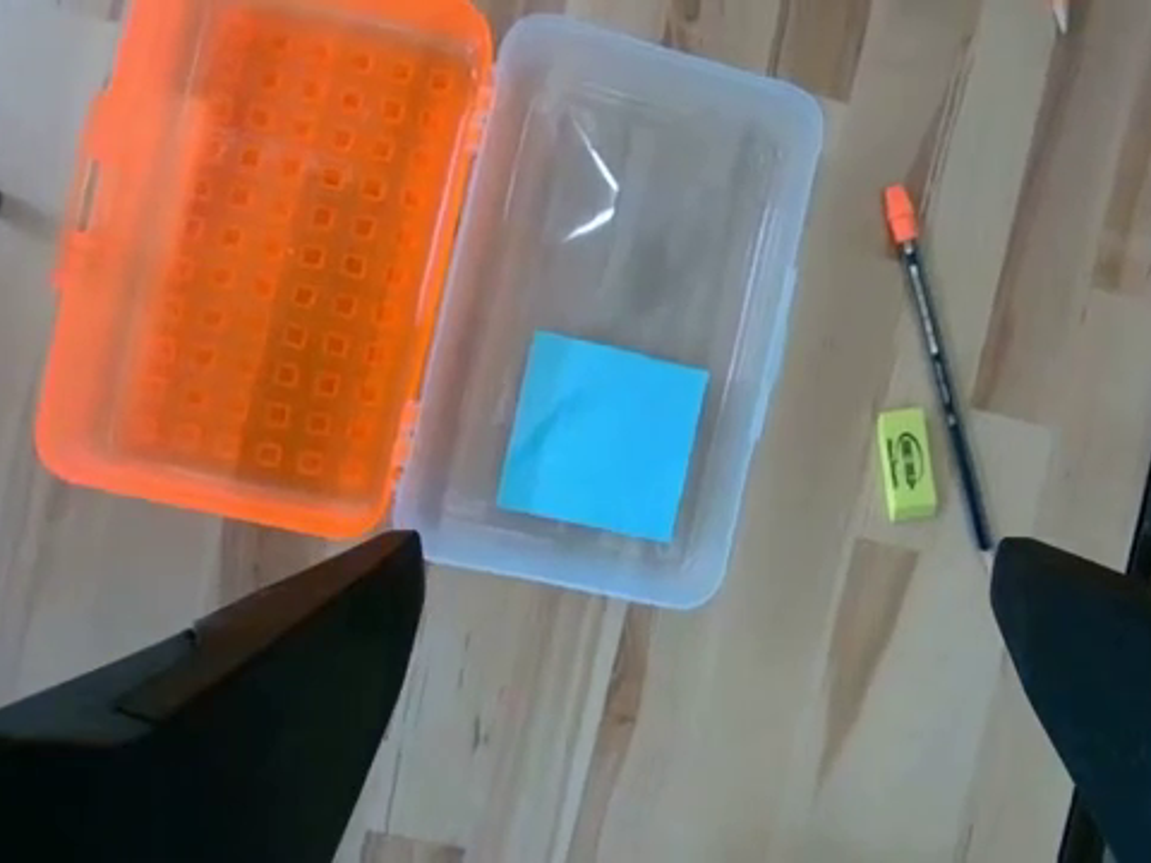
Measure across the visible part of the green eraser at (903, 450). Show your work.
True size ≈ 5.2 cm
Opposite edges: (897, 408), (914, 521)
Apparent size = √((914 − 897)² + (521 − 408)²) = 114 px
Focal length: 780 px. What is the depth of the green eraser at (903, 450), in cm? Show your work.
Distance = focal length × true size ÷ apparent size = 780 × 5.2 ÷ 114 = 35.6 cm
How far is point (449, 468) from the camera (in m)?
0.333
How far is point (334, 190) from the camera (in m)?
0.327
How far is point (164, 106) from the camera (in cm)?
31.3
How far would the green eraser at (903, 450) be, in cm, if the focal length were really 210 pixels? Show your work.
Distance = focal length × true size ÷ apparent size = 210 × 5.2 ÷ 114 = 9.6 cm
